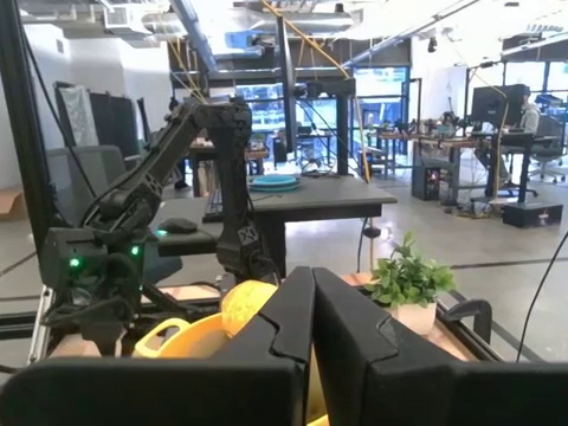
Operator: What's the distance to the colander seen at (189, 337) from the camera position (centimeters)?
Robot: 31.7 cm
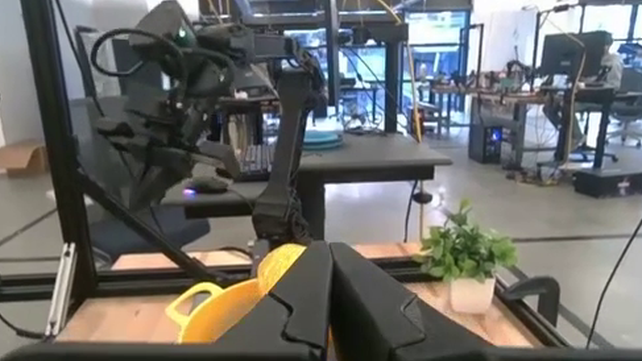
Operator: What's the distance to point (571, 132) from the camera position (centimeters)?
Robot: 420.4 cm
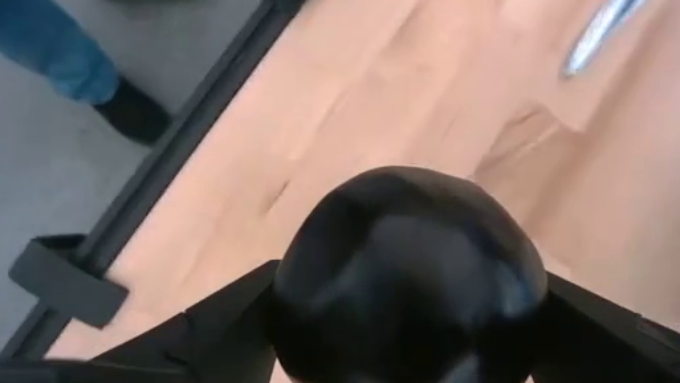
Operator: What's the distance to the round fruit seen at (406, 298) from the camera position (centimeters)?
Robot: 7.4 cm
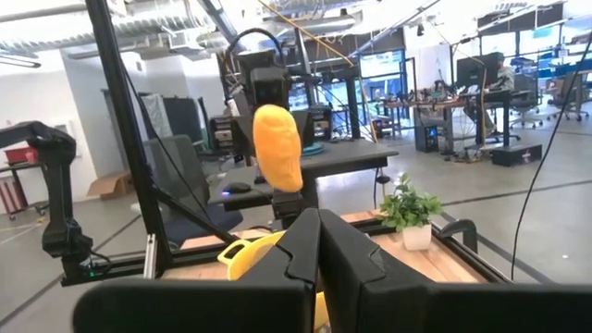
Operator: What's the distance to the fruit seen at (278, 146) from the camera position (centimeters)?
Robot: 33.8 cm
